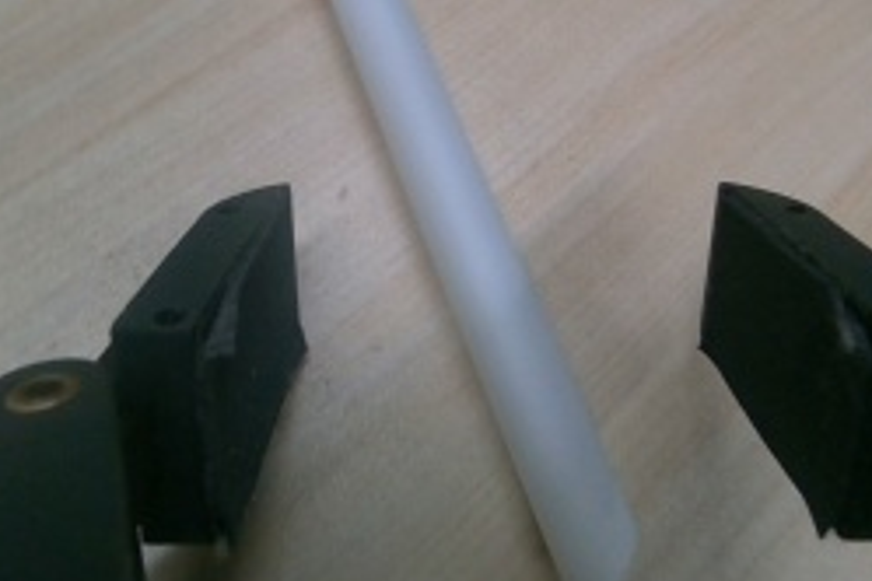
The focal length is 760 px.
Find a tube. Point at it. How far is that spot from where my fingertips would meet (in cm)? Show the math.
Where the fingertips would meet: at (495, 243), depth ~ 11.4 cm
Tube: at (443, 194), depth ~ 11.9 cm
Ahead = object depth - fingertip depth = 11.9 - 11.4 = 0.5 cm
Right of the fingertips ~ -0.8 cm
Down from the fingertips ~ -0.7 cm
Total distance = sqrt(ahead**2 + right**2 + down**2) = sqrt(0.5**2 + (-0.8)**2 + (-0.7)**2) = 1.2 cm
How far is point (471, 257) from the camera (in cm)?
11.5
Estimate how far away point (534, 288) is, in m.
0.12
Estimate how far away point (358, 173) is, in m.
0.12
